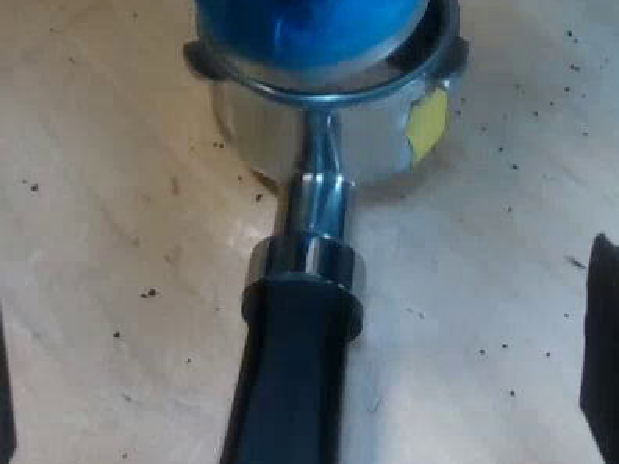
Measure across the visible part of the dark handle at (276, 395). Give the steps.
Actual size ≈ 2.0 cm
Edge pixels: (236, 390), (340, 405)
Apparent size = √((340 - 236)² + (405 - 390)²) = 105 px
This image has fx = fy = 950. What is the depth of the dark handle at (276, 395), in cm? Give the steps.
Distance = focal length × actual size / apparent size = 950 × 2.0 / 105 = 18.1 cm
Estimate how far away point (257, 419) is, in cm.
17.9
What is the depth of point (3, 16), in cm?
27.0
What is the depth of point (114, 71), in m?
0.258
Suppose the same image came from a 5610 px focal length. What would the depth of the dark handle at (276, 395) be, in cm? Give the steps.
Distance = focal length × actual size / apparent size = 5610 × 2.0 / 105 = 106.9 cm
